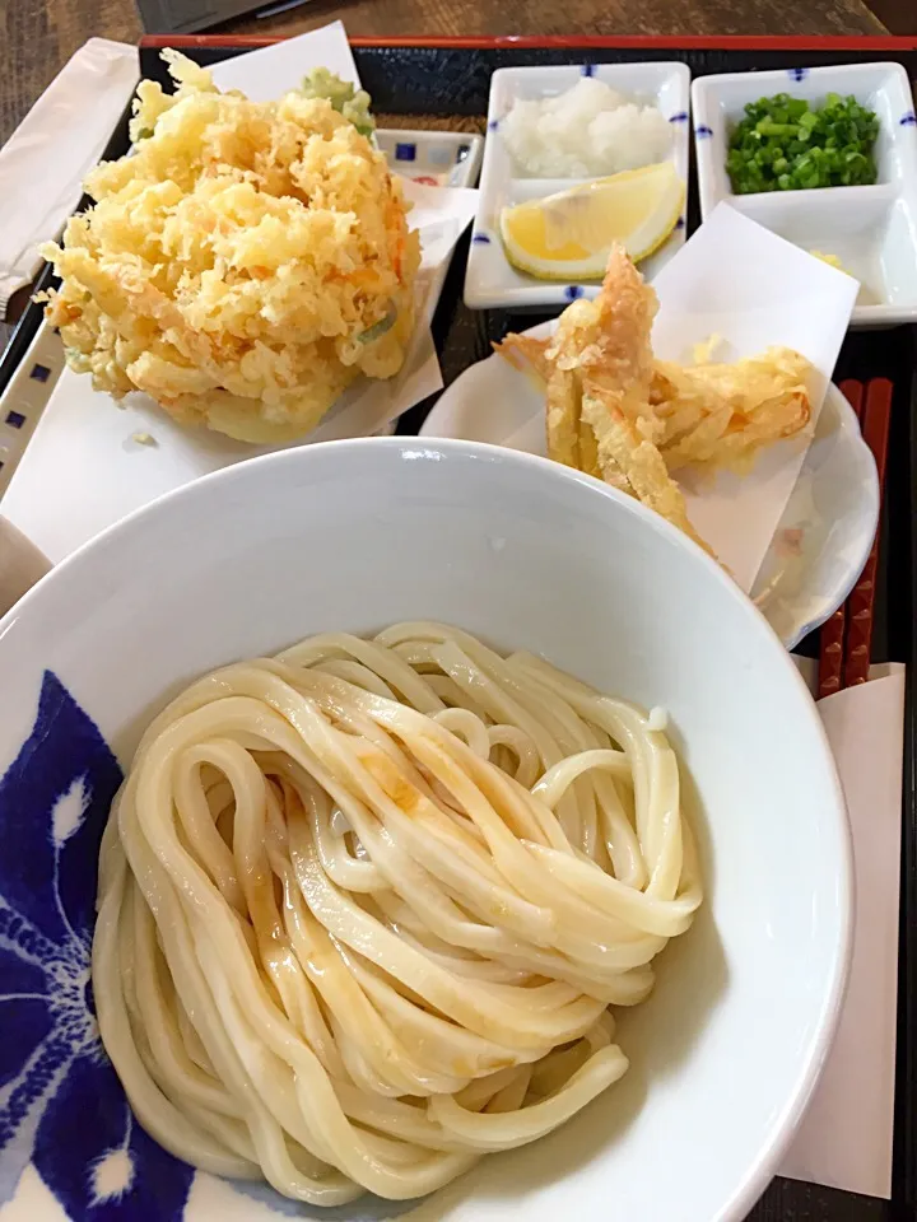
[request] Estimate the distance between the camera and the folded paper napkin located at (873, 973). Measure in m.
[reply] 0.392
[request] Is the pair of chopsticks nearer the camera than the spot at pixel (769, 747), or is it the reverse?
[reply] spot at pixel (769, 747)
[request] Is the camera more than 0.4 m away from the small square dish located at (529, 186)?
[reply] yes
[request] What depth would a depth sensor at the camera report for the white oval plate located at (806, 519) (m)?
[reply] 0.468
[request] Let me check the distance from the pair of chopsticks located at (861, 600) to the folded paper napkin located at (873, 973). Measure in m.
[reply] 0.125
